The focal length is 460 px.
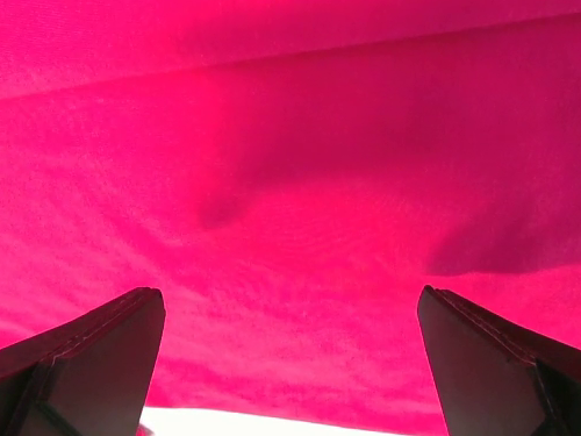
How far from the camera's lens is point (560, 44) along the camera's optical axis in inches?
4.10

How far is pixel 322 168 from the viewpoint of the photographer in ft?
0.451

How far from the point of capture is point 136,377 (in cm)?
12.4

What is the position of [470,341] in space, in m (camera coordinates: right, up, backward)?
(0.044, -0.030, -0.109)

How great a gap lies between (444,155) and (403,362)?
0.327ft

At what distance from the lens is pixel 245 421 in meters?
0.255

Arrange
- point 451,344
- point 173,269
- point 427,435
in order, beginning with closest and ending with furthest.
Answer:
point 451,344
point 173,269
point 427,435

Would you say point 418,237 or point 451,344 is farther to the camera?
point 418,237

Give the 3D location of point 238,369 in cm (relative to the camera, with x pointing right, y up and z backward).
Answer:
(-2.5, -7.4, -22.0)

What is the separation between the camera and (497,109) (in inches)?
4.56

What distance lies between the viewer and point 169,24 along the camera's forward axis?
0.120 m

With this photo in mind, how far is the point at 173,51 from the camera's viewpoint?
124 mm

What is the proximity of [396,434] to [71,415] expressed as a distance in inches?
7.32

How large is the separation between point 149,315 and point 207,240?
0.040 meters

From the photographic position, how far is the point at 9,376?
7.2 centimetres

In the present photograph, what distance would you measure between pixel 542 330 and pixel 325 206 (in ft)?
0.303

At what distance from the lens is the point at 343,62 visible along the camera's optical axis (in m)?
0.117

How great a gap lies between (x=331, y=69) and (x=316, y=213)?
4.7cm

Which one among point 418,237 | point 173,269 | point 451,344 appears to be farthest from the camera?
point 173,269

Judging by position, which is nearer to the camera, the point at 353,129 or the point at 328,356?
the point at 353,129

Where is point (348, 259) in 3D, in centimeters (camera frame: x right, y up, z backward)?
(2.0, -1.5, -15.9)

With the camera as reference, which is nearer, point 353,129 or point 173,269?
point 353,129

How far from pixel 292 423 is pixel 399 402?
0.218 feet
